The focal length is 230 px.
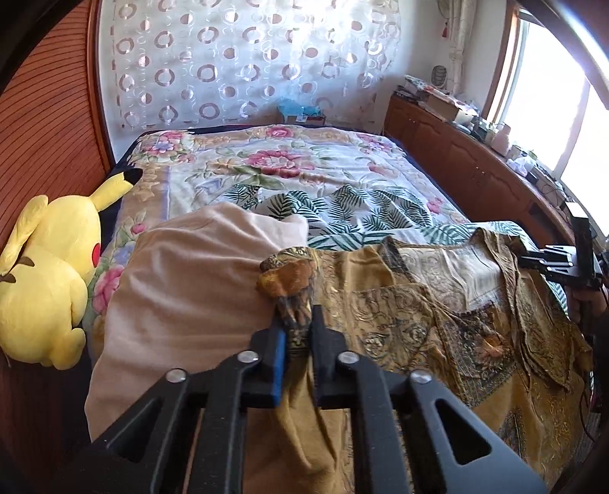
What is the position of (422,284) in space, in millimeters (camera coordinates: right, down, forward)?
(117, 27, 198)

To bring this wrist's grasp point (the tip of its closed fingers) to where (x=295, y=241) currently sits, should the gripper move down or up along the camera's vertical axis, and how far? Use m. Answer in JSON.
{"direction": "up", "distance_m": 0.044}

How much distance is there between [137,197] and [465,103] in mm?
2226

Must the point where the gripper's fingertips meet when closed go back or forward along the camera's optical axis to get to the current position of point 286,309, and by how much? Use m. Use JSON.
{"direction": "back", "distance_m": 0.022}

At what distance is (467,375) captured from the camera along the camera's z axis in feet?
0.469

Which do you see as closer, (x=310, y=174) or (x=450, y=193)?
(x=310, y=174)

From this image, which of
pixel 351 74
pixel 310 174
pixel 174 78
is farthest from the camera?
pixel 351 74

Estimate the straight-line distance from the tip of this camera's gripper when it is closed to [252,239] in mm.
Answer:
56

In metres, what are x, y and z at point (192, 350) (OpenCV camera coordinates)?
(-0.057, 0.051, 0.111)

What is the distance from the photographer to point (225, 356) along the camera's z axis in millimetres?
110

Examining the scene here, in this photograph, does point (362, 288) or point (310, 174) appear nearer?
point (362, 288)

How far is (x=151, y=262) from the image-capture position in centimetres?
14.6

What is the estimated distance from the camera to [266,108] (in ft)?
5.062

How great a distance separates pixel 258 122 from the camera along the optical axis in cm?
161.0

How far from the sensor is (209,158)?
83.5cm

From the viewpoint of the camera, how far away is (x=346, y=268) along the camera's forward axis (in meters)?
0.181

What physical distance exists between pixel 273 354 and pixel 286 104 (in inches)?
73.22

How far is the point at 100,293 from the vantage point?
337 millimetres

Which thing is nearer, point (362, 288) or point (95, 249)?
point (362, 288)

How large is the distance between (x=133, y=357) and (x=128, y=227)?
52.4 centimetres

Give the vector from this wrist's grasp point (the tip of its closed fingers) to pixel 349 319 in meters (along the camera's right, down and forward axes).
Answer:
(0.036, 0.010, 0.025)

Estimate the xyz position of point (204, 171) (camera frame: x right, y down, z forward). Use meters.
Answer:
(-0.336, -0.301, 0.763)

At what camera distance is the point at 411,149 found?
5.301ft

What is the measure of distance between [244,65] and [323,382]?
1861 millimetres

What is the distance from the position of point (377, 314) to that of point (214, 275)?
122 millimetres

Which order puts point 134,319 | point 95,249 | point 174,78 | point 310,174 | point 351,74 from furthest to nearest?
point 351,74, point 174,78, point 310,174, point 95,249, point 134,319

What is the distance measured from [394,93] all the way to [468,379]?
2235mm
